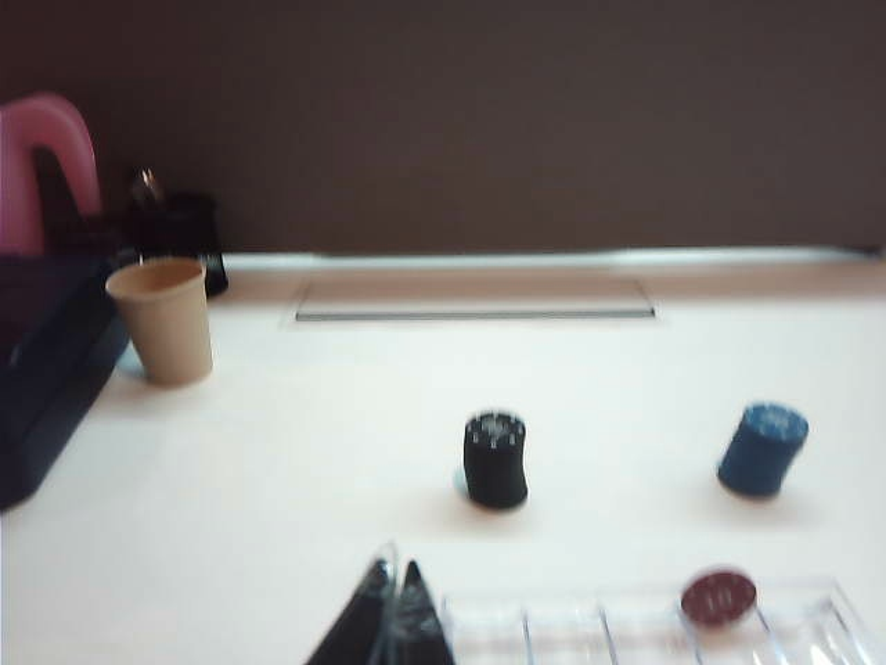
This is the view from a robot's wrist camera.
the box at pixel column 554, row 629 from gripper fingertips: 26.5 centimetres
